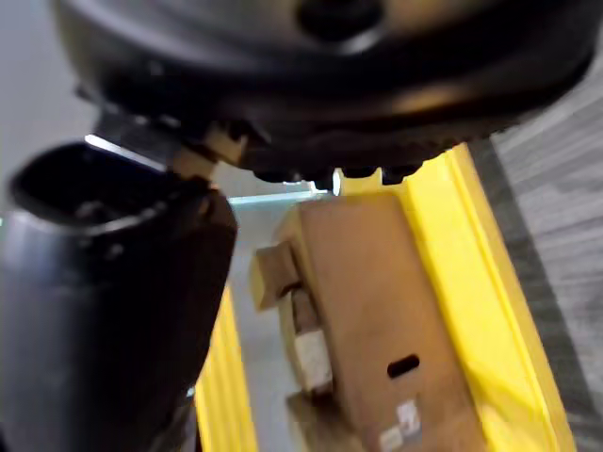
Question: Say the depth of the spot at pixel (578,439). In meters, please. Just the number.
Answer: 0.632

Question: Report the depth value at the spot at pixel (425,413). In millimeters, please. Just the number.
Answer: 600

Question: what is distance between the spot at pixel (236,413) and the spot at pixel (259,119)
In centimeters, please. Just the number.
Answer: 33.7

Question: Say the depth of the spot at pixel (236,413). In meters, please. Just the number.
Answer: 0.303

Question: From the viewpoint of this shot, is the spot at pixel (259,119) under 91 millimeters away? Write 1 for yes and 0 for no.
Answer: 1

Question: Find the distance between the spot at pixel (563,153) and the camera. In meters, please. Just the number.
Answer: 0.609

